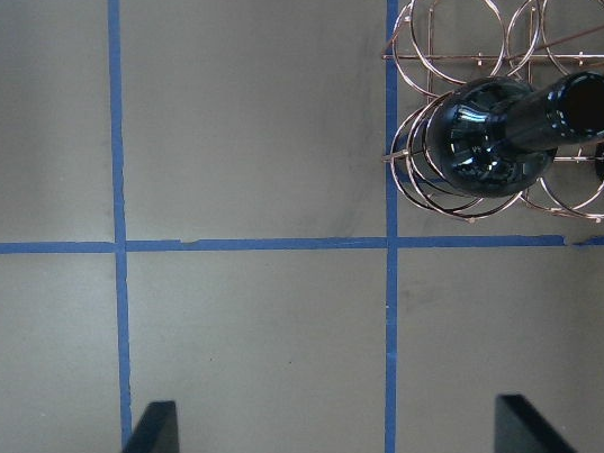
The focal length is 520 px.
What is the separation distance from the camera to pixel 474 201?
1.413 feet

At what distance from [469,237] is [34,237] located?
392mm

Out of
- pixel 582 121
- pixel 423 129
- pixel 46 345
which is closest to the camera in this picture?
pixel 582 121

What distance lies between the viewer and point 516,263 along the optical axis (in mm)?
468

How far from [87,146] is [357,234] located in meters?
0.253

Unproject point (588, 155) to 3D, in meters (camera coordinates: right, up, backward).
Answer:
(0.251, 0.062, -0.454)

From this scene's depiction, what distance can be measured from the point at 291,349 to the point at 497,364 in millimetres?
188

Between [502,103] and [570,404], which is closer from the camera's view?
[502,103]

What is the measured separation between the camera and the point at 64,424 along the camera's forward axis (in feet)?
1.595

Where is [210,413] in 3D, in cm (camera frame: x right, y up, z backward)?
(-8.4, -17.3, -48.4)

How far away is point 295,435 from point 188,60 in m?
0.354

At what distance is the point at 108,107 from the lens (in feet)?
1.494

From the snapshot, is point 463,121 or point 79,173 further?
point 79,173

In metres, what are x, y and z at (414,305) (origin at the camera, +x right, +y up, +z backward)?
(0.102, -0.071, -0.473)

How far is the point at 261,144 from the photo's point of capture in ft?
1.504

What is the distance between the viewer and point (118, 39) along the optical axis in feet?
1.474

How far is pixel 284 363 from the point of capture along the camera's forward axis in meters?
0.479

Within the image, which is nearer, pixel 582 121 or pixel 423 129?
pixel 582 121

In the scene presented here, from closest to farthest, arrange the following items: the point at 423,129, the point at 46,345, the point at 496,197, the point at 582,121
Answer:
1. the point at 582,121
2. the point at 496,197
3. the point at 423,129
4. the point at 46,345

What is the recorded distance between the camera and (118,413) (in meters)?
0.485

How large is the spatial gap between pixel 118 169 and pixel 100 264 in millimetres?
88

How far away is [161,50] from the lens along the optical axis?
0.450 m

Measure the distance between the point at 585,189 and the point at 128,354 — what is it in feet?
1.432
